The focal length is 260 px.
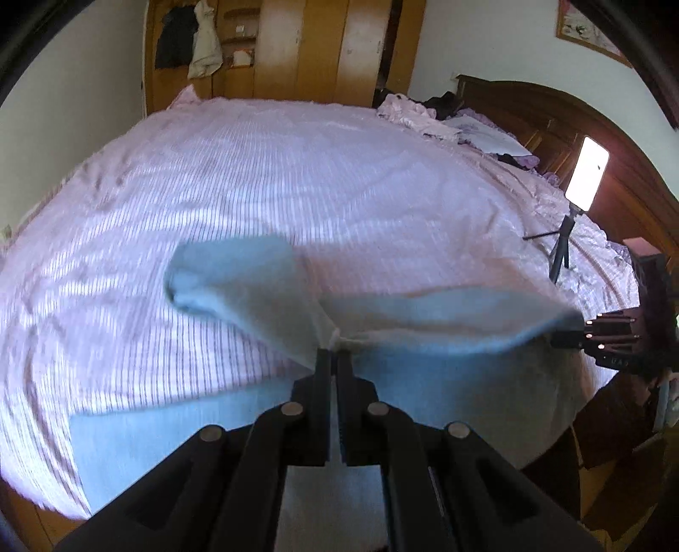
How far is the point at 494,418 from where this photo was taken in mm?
186

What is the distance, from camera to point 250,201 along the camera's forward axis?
35.0cm

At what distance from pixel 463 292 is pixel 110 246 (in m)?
0.45

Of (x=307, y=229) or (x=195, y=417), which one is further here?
(x=307, y=229)

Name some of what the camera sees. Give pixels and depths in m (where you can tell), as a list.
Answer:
- lit phone screen [588, 178]
- striped bed cover [263, 178]: 0.398 m

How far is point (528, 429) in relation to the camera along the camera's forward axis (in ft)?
0.58

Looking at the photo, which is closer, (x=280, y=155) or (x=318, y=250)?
(x=318, y=250)

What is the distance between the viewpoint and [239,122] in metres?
0.69

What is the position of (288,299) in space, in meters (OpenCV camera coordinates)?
(-0.034, 0.009, 0.223)

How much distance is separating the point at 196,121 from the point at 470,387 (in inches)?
40.78

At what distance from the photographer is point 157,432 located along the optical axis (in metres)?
0.15

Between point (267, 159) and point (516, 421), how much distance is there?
57.3 centimetres

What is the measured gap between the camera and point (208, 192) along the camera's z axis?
1.160 ft

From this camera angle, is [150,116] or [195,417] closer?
[195,417]

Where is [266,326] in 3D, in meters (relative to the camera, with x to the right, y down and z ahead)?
(-0.048, 0.029, 0.198)

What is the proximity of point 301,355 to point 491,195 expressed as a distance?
0.65 meters

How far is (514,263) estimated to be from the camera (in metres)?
0.35

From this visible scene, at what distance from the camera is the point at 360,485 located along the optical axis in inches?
5.85
